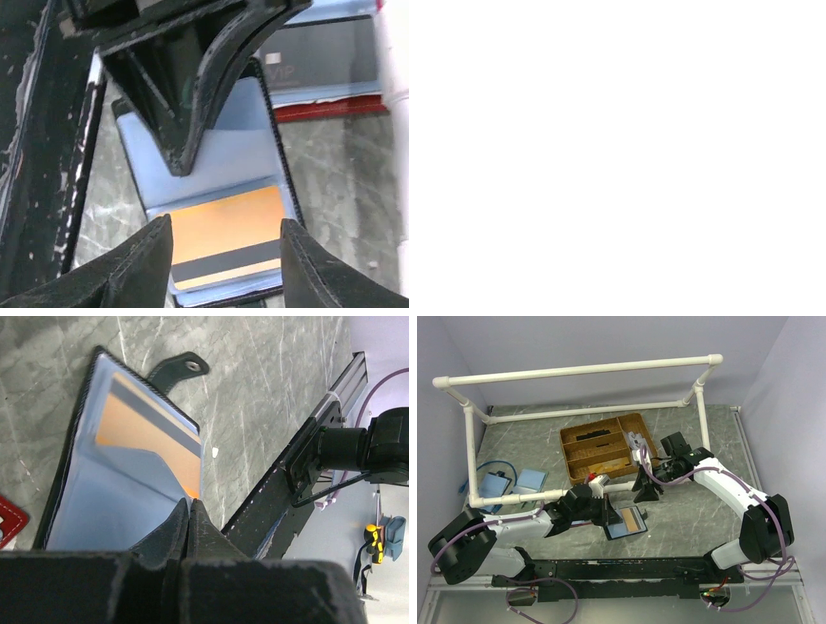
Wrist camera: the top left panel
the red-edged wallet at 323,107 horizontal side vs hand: Right.
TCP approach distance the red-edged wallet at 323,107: 153 mm.
